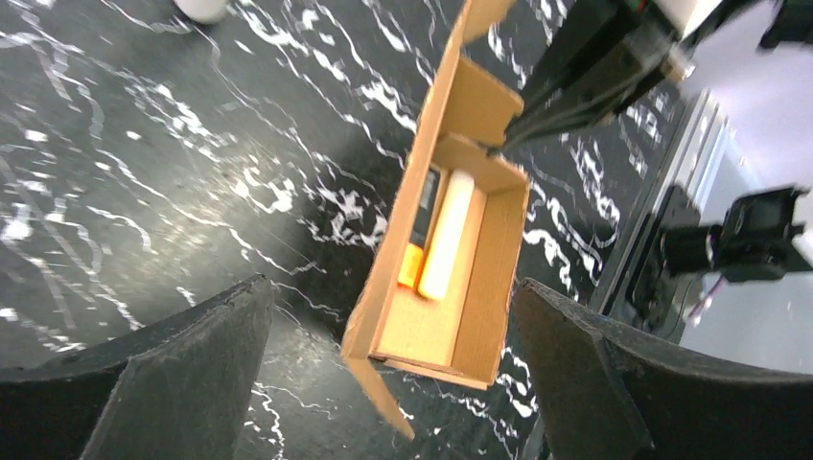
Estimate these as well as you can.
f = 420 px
1. Should you shift left or right to be lined up with the box near (435, 339)?
Right.
2. I need the approach-axis distance from the fingertips to the box near (435, 339). Report lengths in mm.
About 75 mm.
